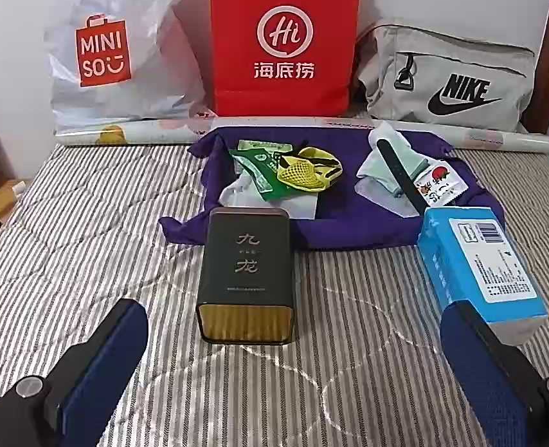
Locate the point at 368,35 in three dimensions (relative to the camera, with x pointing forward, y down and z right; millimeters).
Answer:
(613, -322, 161)

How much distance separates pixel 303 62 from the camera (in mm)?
585

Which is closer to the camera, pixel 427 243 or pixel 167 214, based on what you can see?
pixel 427 243

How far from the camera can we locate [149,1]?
47.2 cm

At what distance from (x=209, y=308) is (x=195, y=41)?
486 mm

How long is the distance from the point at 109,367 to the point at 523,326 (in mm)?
354

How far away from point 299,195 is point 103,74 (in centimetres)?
34.0

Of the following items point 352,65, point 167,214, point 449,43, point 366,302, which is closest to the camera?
point 366,302

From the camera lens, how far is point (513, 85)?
1.919 feet

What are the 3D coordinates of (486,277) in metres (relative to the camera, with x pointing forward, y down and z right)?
(0.331, 0.054, 0.199)

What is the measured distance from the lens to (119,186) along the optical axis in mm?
513

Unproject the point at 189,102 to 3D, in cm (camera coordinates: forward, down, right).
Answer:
(59.6, -18.9, -13.6)

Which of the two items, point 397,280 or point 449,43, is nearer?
point 397,280

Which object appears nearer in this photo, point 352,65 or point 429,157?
point 429,157

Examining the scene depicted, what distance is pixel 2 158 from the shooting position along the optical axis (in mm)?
773

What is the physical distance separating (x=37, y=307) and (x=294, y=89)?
49.1 cm

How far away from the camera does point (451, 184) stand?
471 mm

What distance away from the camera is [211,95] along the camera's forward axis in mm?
646

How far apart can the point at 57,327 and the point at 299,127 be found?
0.418m

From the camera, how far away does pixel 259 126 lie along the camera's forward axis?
562 millimetres

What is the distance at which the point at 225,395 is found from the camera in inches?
12.23

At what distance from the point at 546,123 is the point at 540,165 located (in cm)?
25.4

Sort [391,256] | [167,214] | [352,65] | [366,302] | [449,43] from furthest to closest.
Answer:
[352,65], [449,43], [167,214], [391,256], [366,302]
